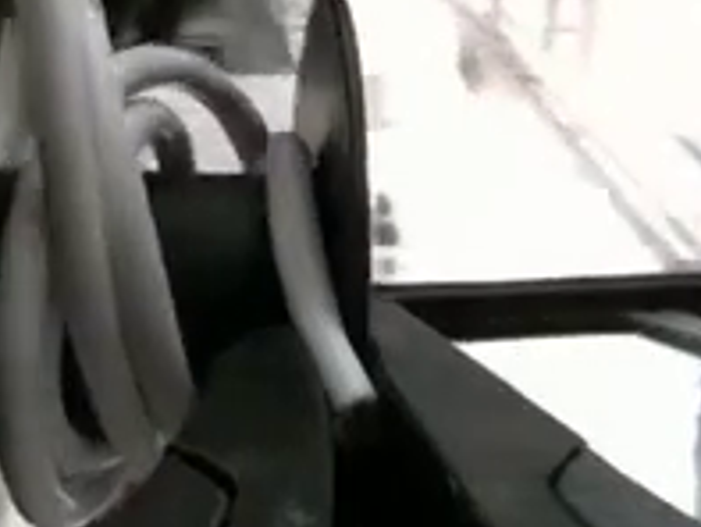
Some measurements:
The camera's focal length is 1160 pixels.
- Camera-wise, point (233, 400) or point (129, 265), which is closer?
- Point (233, 400)
- Work out which of point (617, 290) and point (257, 329) is closer to the camera.
- Point (257, 329)
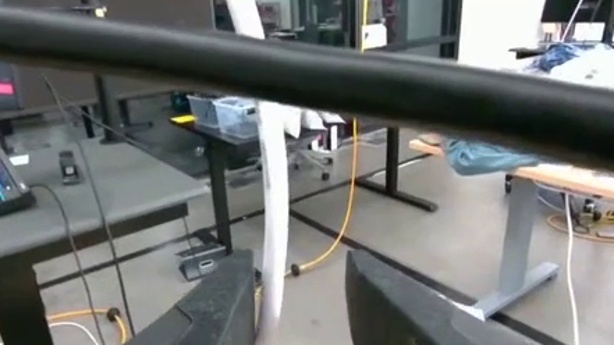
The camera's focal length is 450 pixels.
- Camera-wise, point (503, 184) or point (82, 335), which is closer?
- Point (82, 335)
- Work out which of point (184, 15) and point (401, 262) is closer to the camera.
- Point (401, 262)
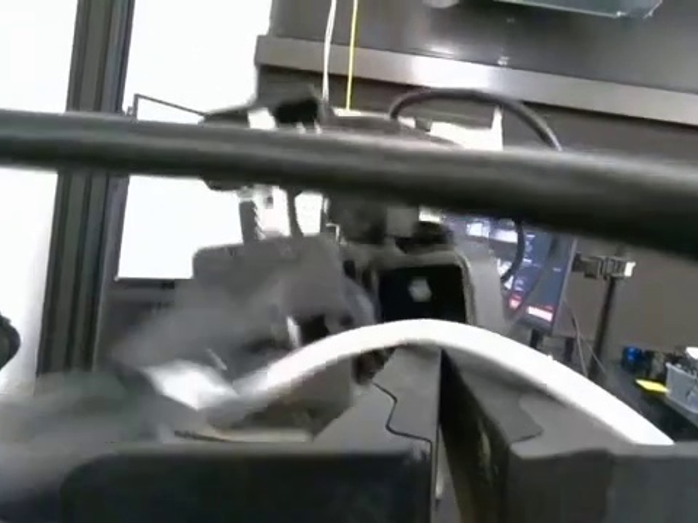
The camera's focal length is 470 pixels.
- Camera-wise, point (685, 403) or point (218, 64), which is closer?
- Point (685, 403)
- Work out which of point (463, 31) and point (447, 407) is closer to the camera.
- Point (447, 407)
